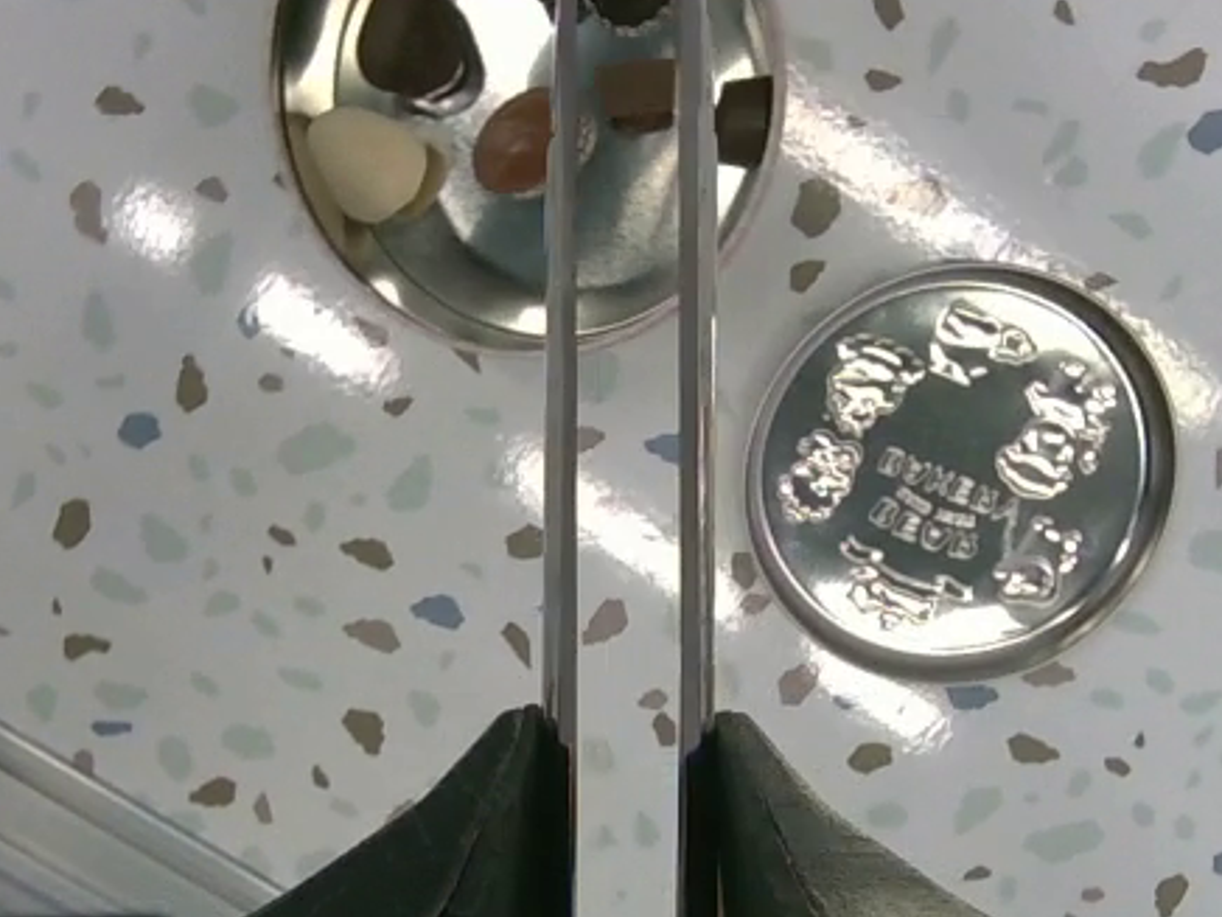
the round metal lid at column 962, row 452 width: 14 centimeters.
estimated depth of the round metal lid at column 962, row 452: 36 centimeters.
